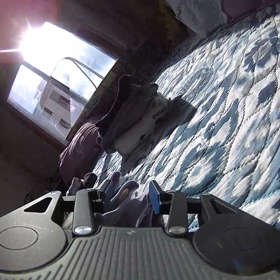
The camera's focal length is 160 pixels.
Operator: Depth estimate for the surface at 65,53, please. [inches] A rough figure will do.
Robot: The depth is 63 in.
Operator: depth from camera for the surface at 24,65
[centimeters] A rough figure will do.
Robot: The surface at 24,65 sits about 159 cm away.
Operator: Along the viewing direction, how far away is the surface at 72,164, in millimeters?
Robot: It's about 1371 mm away.
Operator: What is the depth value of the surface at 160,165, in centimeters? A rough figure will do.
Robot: It's 27 cm away.
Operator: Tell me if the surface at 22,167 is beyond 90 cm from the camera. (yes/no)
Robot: Yes.
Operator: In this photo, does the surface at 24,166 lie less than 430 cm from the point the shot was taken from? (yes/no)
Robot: Yes.
